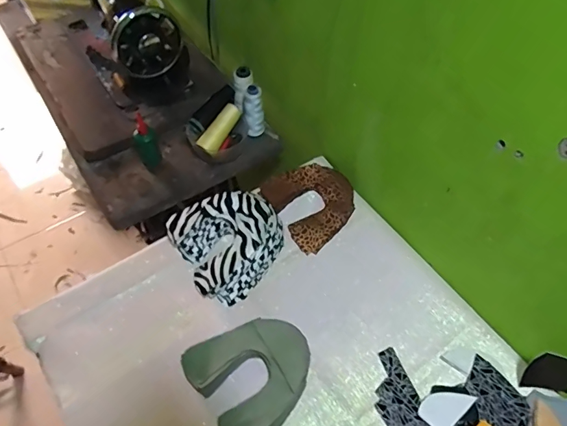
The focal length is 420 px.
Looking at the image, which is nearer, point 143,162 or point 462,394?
point 462,394

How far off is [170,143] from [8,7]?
2.495ft

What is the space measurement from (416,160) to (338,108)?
18.0 cm

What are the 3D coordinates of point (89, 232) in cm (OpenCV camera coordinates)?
(-76.4, 7.8, 165.9)

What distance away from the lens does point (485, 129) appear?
20.39 inches

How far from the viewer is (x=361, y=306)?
703mm

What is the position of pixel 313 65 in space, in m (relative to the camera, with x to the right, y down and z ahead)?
(0.055, -0.266, 0.762)

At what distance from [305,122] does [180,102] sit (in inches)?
12.17

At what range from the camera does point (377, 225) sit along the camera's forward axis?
0.791 metres

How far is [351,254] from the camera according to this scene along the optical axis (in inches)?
29.83

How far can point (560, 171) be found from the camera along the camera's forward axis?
0.458 metres

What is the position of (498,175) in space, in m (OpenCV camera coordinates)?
(0.269, -0.047, 0.527)

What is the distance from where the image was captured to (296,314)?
27.32 inches

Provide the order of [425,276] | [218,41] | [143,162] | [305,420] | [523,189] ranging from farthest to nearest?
1. [218,41]
2. [143,162]
3. [425,276]
4. [305,420]
5. [523,189]

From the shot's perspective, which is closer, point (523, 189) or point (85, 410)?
point (523, 189)

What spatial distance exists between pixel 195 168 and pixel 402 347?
52.0cm

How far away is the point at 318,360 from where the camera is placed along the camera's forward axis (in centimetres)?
64.9

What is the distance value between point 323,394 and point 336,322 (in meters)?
0.115

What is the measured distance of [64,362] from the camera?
62.6 centimetres

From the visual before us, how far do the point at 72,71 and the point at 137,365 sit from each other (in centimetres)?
71.1

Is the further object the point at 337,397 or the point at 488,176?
the point at 337,397

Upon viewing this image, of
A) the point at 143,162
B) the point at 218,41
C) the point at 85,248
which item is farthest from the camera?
the point at 85,248

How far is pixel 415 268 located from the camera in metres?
0.747
